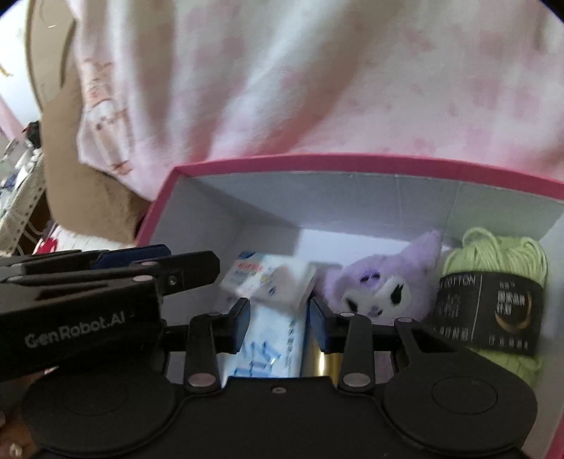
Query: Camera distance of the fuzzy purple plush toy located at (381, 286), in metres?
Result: The fuzzy purple plush toy located at (381, 286) sits about 0.157 m away.
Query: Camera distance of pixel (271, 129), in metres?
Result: Pixel (271, 129) sits about 0.159 m away.
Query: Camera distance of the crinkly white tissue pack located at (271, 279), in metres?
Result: The crinkly white tissue pack located at (271, 279) sits about 0.210 m away.
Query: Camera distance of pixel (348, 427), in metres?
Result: Pixel (348, 427) sits about 0.042 m away.
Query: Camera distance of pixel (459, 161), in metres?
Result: Pixel (459, 161) sits about 0.096 m away.
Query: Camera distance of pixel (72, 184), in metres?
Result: Pixel (72, 184) sits about 0.355 m away.
